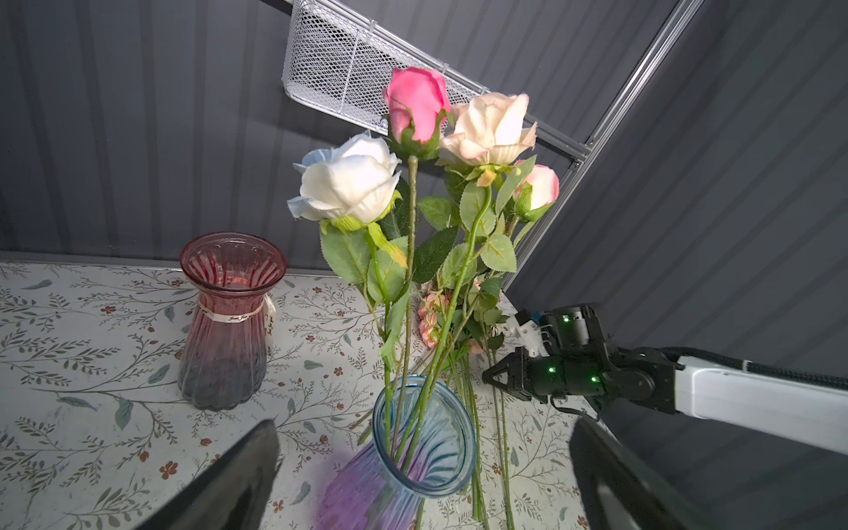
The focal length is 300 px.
In a frame centered on the pink vase near (234, 266) with image x pointing right, is the x coordinate of the pink rose near (416, 91) negative or positive?
=> positive
If an ultrasonic sensor beside the lens pinged both, which echo would return first: the stem near (413, 159) or the pink vase near (234, 266)?
=> the stem
If a flash went off at the camera, which object would its light reach first, the pink vase near (234, 266) or the stem near (413, 159)?
=> the stem
Which arrow key, left or right, moves a cursor on this image from the stem near (413, 159) toward the pink vase near (234, 266)?
=> left
